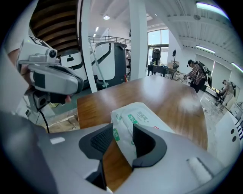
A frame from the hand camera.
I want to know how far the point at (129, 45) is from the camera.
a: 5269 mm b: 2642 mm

a

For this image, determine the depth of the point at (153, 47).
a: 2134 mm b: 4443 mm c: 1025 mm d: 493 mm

b

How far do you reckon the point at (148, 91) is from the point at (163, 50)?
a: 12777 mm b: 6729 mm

b

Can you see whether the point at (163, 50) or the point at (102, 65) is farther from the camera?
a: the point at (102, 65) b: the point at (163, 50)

b

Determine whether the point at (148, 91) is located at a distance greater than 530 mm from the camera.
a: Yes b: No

b

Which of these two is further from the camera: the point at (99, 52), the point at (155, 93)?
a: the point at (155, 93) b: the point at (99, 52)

b

